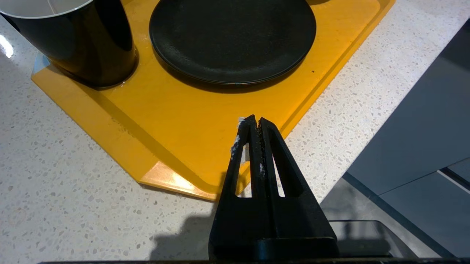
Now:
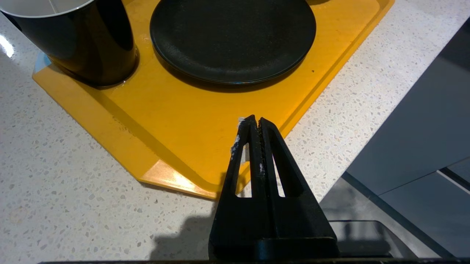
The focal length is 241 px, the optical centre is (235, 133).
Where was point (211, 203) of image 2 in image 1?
[211, 204]
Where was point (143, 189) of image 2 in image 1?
[142, 191]
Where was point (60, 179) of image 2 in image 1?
[59, 180]
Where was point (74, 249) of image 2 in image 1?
[73, 251]
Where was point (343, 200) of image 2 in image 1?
[344, 199]
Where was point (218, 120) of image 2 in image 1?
[218, 121]
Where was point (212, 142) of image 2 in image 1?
[211, 143]
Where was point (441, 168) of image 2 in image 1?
[441, 168]
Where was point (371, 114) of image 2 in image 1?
[371, 115]
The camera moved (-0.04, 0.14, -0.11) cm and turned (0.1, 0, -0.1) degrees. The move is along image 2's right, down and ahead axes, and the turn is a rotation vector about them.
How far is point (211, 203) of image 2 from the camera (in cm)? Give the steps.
Match in image 1: (211, 204)
Lens distortion: small
Corrected for the turn = (211, 204) rotated by (-0.1, 0, 0.1) degrees = (211, 204)
Disparity in y = 204 - 203 = 1 px, too small to triangulate
Depth ≈ 21.8 cm
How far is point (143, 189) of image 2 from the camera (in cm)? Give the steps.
Match in image 1: (142, 191)
Lens distortion: small
Corrected for the turn = (142, 191) rotated by (-0.1, 0, 0.1) degrees = (142, 191)
Disparity in y = 191 - 189 = 2 px, too small to triangulate
Depth ≈ 22.2 cm
